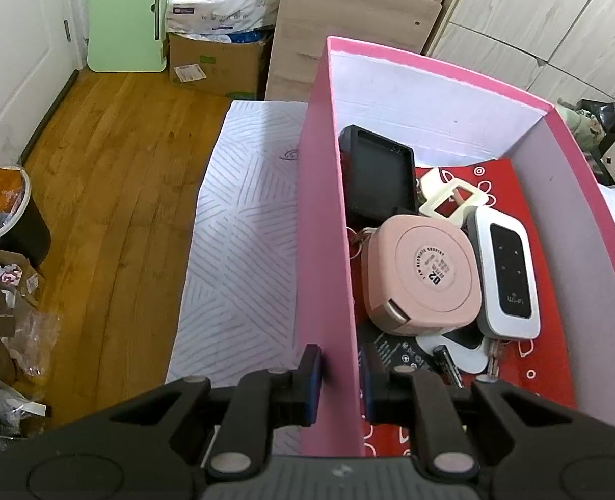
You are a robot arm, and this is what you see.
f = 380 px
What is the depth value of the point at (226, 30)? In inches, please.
Close to 43.9 inches.

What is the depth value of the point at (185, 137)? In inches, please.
Close to 47.4 inches.

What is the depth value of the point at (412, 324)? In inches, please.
Close to 7.9 inches.

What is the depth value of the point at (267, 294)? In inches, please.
Close to 9.2 inches.

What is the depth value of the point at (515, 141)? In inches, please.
Close to 11.7 inches.

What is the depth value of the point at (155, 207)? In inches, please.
Close to 41.8 inches.

